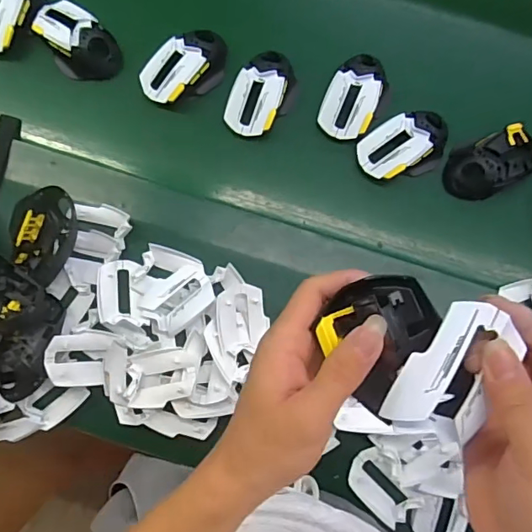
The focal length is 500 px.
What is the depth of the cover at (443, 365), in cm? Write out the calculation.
Edge pixels: (489, 303), (415, 422)
Physical size ≈ 7.5 cm
Size in pixels = √((489 − 415)² + (422 − 303)²) = 140 px
Distance = focal length × physical size ÷ size in pixels = 500 × 7.5 ÷ 140 = 26.8 cm
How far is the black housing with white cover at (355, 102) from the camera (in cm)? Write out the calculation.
Edge pixels: (371, 55), (333, 138)
Physical size ≈ 11.3 cm
Size in pixels = √((371 − 333)² + (138 − 55)²) = 91 px
Distance = focal length × physical size ÷ size in pixels = 500 × 11.3 ÷ 91 = 62.1 cm
